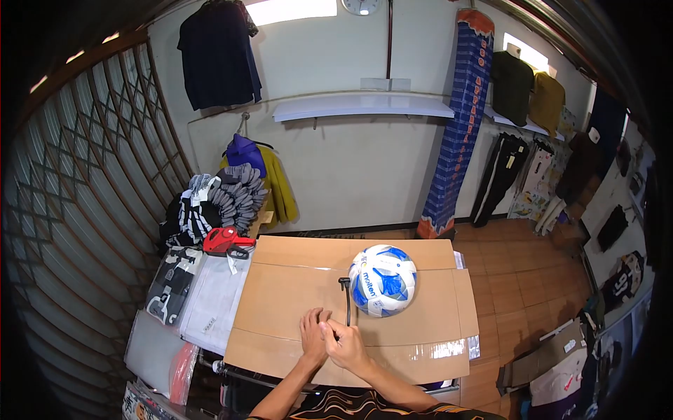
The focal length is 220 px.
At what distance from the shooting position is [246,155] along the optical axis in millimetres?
1235

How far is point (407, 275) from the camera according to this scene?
0.53m

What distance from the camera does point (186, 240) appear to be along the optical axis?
928 mm

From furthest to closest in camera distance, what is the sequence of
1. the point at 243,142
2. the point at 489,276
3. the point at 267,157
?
1. the point at 489,276
2. the point at 267,157
3. the point at 243,142

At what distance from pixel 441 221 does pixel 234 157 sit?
5.560 feet

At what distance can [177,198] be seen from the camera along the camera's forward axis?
98.4 centimetres

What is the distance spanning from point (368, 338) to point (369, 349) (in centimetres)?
3.5

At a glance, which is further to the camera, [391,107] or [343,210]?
[343,210]

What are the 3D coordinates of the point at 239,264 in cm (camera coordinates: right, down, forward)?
(-34.9, 18.7, 74.2)

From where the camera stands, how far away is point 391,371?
1.536 ft

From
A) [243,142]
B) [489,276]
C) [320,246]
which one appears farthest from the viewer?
[489,276]

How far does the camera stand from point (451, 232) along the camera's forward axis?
1.85 m

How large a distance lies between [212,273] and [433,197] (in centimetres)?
152.7

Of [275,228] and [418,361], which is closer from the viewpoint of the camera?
[418,361]

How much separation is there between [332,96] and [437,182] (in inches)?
38.82

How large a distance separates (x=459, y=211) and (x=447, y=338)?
5.412 feet

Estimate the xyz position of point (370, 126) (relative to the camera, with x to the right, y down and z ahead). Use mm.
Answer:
(293, -681, 1536)

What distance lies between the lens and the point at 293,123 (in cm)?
145.8

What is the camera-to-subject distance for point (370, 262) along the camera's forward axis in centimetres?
55.3

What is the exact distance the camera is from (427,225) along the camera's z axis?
1.62m

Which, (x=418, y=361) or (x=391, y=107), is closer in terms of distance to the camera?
(x=418, y=361)

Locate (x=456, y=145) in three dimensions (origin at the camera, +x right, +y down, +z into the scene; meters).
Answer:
(0.856, -0.481, 1.258)

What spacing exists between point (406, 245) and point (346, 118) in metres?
1.12
